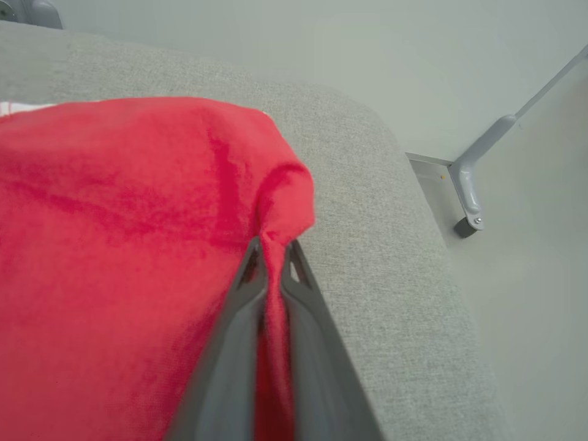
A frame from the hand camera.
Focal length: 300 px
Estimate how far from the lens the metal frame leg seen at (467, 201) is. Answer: 80.7 cm.
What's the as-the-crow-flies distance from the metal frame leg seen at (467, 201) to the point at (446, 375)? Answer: 74.1 cm.
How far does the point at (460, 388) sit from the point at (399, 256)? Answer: 7.9 cm.
